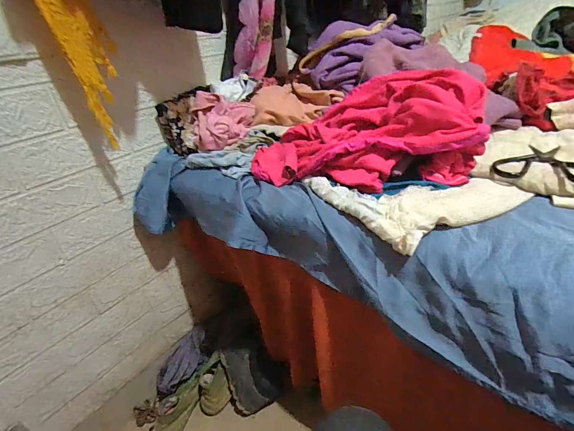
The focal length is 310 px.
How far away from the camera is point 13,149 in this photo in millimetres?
506

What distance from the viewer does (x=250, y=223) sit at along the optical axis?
51.5 centimetres

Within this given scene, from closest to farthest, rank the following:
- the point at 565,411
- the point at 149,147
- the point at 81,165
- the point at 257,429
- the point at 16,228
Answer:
the point at 565,411, the point at 16,228, the point at 81,165, the point at 149,147, the point at 257,429

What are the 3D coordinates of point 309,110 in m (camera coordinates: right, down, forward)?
(0.054, -0.252, 0.739)

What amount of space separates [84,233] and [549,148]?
2.863 ft

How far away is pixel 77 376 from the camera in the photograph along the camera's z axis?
27.10 inches

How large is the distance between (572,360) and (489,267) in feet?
0.37

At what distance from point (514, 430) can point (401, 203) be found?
1.394 feet

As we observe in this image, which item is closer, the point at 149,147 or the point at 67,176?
the point at 67,176

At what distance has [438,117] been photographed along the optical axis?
1.427 feet

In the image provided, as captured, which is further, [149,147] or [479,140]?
[149,147]

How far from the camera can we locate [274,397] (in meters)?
0.84

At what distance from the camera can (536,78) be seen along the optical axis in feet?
1.86

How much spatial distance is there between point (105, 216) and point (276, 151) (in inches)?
15.18

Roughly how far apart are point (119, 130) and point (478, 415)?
0.85 metres

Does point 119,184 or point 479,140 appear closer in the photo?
point 479,140

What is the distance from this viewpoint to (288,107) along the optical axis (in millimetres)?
741

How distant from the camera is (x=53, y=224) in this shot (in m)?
0.58

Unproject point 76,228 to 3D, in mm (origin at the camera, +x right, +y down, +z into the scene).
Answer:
(-413, 26, 604)

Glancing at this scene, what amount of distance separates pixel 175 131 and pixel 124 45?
0.18 m

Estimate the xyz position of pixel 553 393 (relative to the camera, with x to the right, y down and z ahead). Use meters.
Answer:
(0.291, 0.194, 0.336)

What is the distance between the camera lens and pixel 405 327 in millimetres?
417

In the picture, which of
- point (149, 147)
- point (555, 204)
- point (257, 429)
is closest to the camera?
point (555, 204)
